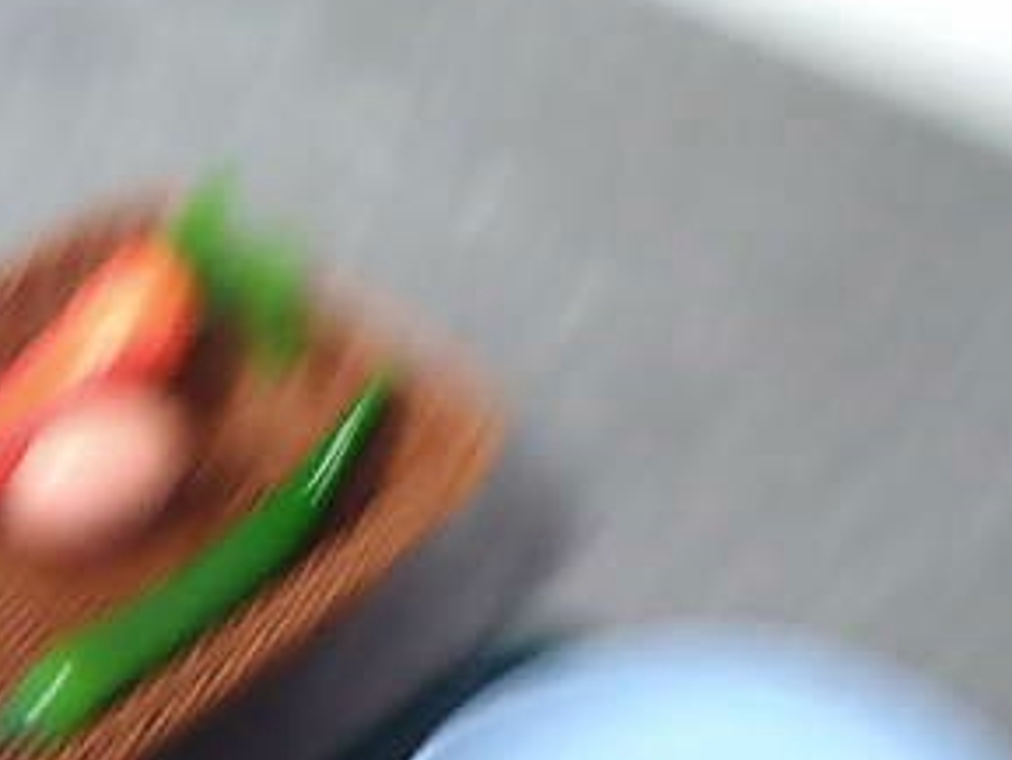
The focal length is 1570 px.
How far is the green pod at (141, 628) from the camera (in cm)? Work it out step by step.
True span ≈ 15.1 cm
Edges: (3, 744), (369, 439)
Apparent span = sqrt((369 - 3)^2 + (744 - 439)^2) = 476 px
Distance from the camera = focal length * true span / apparent span = 1570 * 15.1 / 476 = 49.8 cm
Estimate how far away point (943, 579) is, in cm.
53.6
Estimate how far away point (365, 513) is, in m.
0.512
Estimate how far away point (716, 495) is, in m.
0.566
